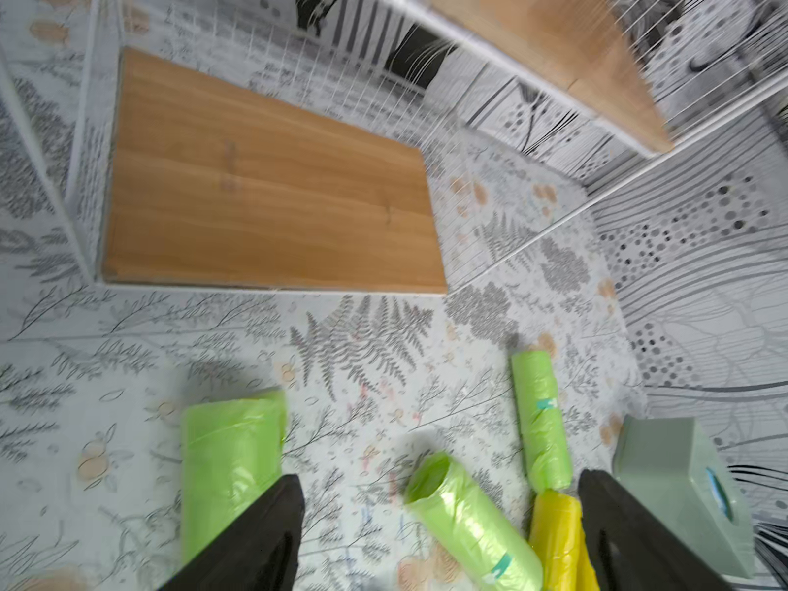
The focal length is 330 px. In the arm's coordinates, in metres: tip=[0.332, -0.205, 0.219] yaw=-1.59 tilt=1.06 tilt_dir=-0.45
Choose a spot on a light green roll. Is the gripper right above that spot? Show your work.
Light green roll: at (233, 434)
Going straight down, the gripper lands at: (274, 475)
Gap right in the image ≈ -0.038 m
Gap up in the image ≈ 0.022 m
Image right, in the arm's axes = (cos(yaw), sin(yaw)) = (cos(-1.59), sin(-1.59)) = (-0.019, -1.000)
Image up, in the arm's axes = (-sin(yaw), cos(yaw)) = (1.000, -0.019)
Move = gap right * image right + gap up * image up = -0.038 * (-0.019, -1.000) + 0.022 * (1.000, -0.019) = (0.023, 0.038) m
Target = tip + move = (0.332, -0.205) + (0.023, 0.038) = (0.355, -0.167) m
Distance to move = sqrt(0.023^2 + 0.038^2) = 0.044 m
Lined up (within 0.02 m)? 0.044 >= 0.02, so no
